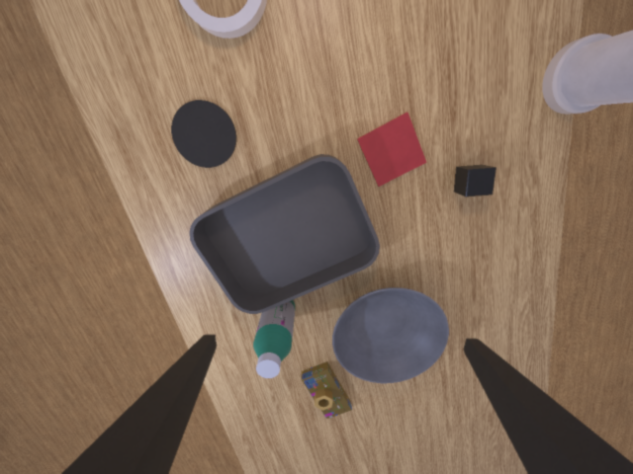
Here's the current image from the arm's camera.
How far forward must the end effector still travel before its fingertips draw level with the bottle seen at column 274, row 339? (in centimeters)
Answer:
~21.8 cm
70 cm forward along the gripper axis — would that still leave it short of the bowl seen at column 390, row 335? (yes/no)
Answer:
no
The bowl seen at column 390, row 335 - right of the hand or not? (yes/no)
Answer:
yes
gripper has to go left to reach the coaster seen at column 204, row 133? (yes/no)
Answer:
yes
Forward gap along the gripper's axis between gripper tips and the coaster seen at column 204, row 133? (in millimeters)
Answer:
~331 mm
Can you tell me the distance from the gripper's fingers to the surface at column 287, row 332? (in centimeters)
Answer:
~31.5 cm
